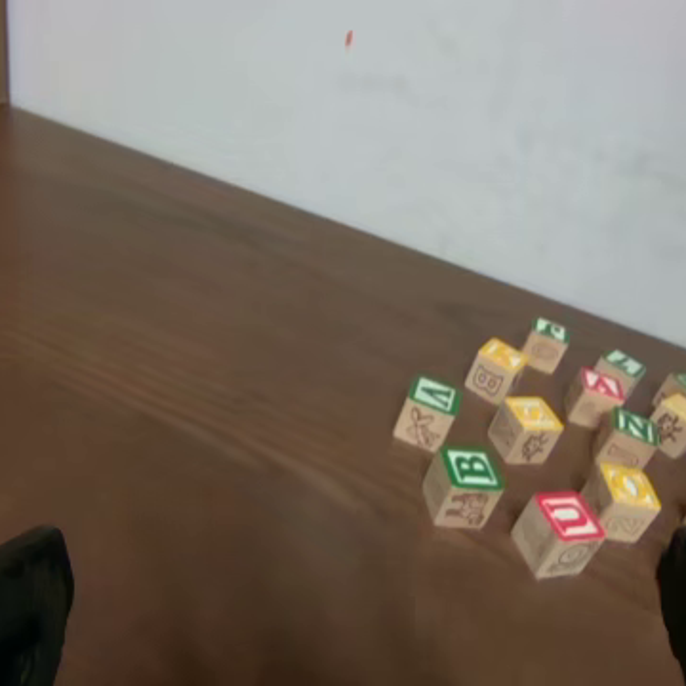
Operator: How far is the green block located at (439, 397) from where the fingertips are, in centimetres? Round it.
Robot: 28 centimetres
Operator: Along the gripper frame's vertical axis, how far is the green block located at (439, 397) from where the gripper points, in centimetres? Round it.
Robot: down 12 centimetres
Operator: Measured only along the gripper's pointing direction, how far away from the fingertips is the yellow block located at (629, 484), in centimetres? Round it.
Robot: 21 centimetres
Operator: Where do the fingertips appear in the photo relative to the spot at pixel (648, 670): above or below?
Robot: above
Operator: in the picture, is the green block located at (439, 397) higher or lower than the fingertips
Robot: higher
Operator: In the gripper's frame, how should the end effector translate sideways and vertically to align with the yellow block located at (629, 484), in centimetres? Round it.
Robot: right 15 centimetres, down 15 centimetres
